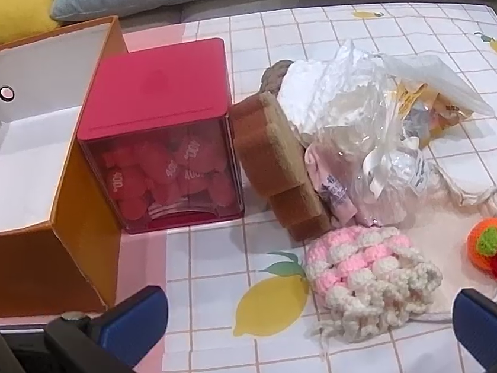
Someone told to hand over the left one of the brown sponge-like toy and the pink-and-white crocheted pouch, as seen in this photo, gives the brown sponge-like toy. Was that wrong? no
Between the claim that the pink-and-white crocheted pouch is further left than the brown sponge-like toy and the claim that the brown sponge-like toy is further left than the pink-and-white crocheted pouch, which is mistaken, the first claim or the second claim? the first claim
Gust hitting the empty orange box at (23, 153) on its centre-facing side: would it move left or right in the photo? left
